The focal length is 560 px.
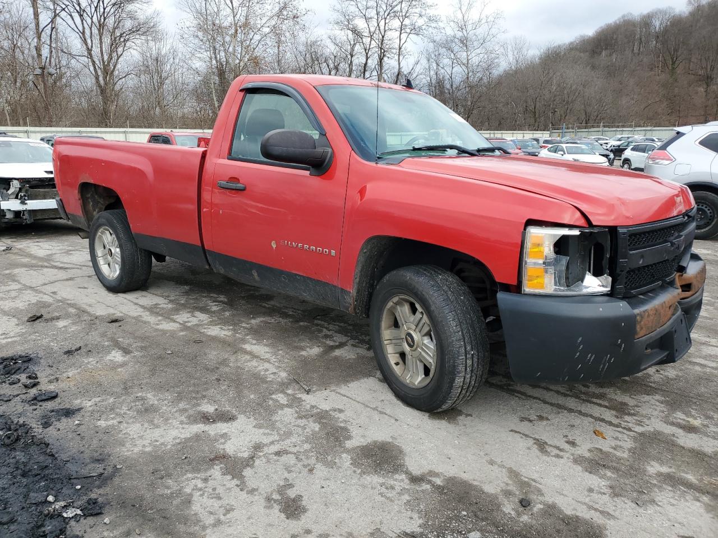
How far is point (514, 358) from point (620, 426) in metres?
0.92

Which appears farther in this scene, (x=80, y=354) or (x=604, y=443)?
(x=80, y=354)

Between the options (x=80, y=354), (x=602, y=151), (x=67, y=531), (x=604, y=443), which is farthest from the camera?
(x=602, y=151)

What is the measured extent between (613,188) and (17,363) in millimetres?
3928

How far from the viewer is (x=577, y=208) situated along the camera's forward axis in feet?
8.46

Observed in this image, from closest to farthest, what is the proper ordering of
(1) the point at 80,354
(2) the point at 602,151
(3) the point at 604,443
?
(3) the point at 604,443, (1) the point at 80,354, (2) the point at 602,151

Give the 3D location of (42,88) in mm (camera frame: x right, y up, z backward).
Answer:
(-19466, 11106, -34781)

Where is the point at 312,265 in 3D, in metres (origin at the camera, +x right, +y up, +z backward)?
(-0.31, 0.02, -3.72)

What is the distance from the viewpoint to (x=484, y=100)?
5450 centimetres

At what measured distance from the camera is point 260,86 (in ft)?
13.7

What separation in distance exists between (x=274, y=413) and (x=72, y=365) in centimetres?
163

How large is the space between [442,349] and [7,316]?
3.99m

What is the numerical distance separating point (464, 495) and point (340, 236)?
1.64 meters

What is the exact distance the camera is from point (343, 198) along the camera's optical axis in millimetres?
3434

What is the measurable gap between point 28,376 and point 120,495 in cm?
159

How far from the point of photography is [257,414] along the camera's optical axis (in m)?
3.25

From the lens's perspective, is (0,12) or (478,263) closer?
(478,263)

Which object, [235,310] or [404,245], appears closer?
[404,245]

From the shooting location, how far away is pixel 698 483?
264 cm

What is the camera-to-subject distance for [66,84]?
3797 cm

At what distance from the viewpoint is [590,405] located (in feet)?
11.2

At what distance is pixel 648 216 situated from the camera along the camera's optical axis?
110 inches

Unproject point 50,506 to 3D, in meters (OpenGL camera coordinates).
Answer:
(-1.32, -1.02, -2.42)
